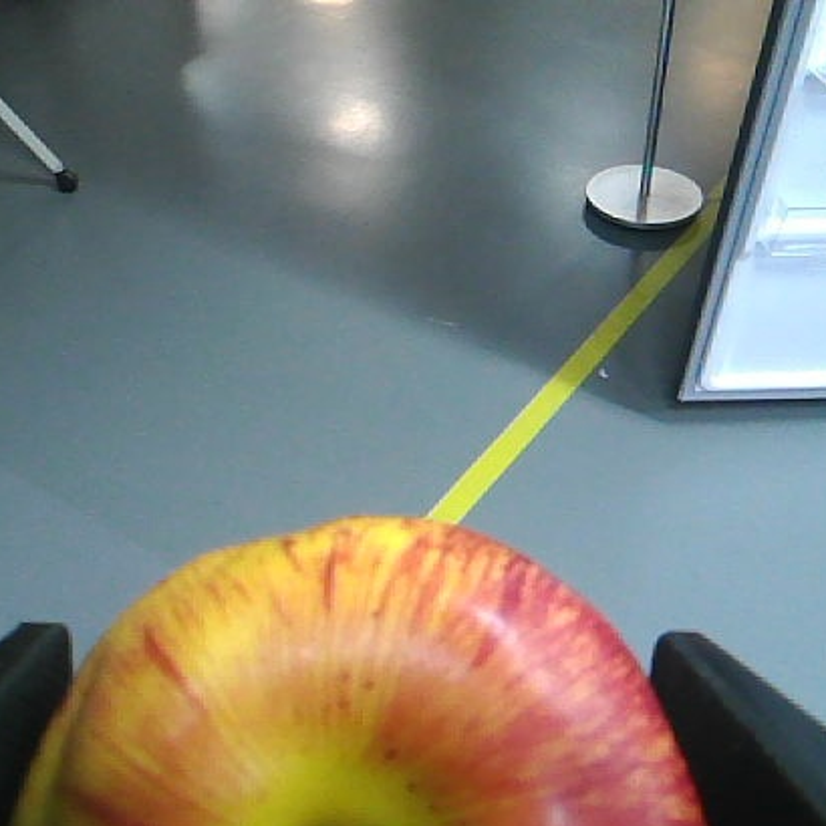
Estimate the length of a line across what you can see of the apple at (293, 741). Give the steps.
True size ≈ 6.0 cm
Edges: (45, 741), (675, 741)
Size in pixels = 675 − 45 = 630 px
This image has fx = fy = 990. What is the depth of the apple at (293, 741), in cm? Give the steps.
Depth = focal length × true size / size in pixels = 990 × 6.0 / 630 = 9.4 cm
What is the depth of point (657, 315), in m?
2.098
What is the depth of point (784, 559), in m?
1.611
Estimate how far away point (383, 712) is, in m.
0.089
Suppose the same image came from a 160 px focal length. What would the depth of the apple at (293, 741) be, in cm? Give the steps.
Depth = focal length × true size / size in pixels = 160 × 6.0 / 630 = 1.5 cm
